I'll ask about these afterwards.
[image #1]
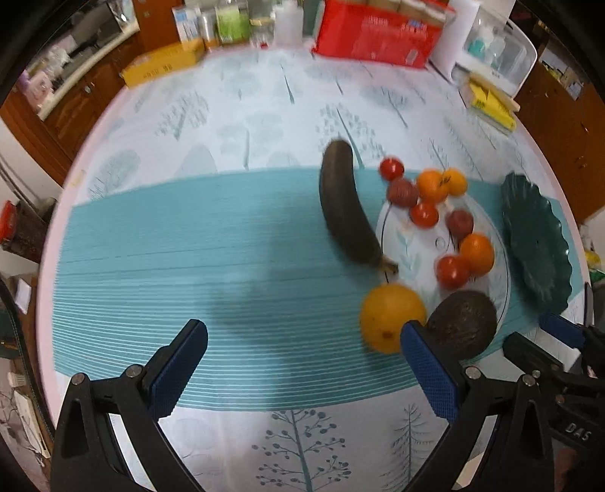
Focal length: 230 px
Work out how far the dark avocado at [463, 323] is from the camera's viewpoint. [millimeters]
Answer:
143 mm
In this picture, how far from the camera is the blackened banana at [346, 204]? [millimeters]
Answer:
184 mm
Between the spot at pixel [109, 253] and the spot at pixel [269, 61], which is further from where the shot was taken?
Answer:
The spot at pixel [269, 61]
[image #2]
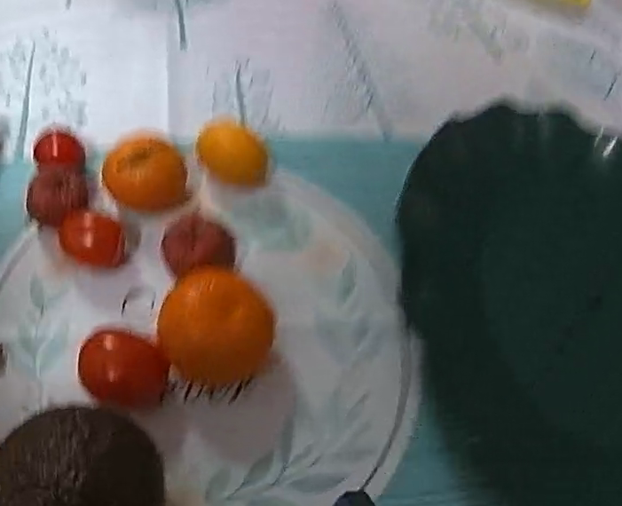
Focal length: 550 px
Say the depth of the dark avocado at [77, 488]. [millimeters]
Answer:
136 mm
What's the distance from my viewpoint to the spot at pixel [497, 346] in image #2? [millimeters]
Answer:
237 mm
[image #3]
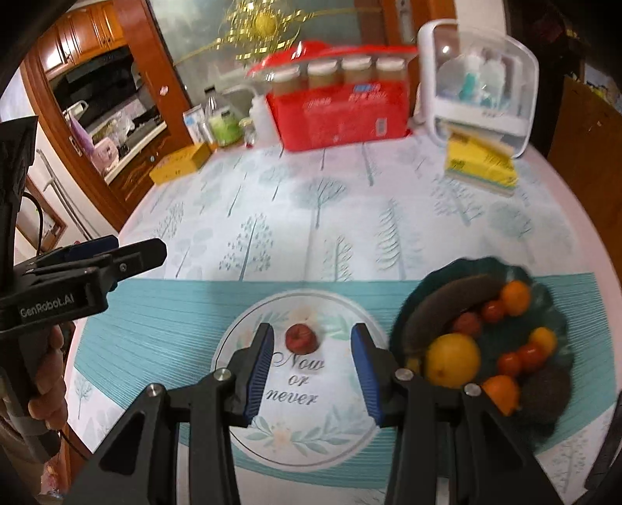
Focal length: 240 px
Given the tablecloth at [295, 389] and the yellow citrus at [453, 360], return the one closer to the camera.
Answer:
The yellow citrus
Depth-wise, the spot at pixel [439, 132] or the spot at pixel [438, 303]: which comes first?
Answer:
The spot at pixel [438, 303]
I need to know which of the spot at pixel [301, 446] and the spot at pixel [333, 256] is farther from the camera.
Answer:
The spot at pixel [333, 256]
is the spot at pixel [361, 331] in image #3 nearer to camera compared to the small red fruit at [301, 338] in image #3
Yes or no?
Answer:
Yes
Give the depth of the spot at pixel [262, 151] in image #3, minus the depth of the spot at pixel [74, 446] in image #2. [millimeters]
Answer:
381 mm
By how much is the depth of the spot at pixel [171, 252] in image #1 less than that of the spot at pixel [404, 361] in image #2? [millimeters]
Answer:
40 mm
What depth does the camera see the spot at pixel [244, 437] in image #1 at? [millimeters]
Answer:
145 mm
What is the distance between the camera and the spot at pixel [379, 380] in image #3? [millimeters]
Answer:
75 mm
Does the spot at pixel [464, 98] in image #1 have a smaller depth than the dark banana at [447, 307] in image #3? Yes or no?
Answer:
No
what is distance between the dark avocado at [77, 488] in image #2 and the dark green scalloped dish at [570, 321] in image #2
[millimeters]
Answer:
234 mm
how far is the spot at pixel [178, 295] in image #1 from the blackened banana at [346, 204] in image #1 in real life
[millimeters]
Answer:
163 mm
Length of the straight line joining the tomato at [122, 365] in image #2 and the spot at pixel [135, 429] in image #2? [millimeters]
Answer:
34 mm
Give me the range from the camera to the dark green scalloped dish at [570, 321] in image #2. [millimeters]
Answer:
252 mm
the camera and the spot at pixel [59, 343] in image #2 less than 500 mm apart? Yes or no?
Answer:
Yes
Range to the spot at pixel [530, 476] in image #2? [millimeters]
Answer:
194 mm
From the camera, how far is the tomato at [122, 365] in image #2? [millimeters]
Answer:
190 mm
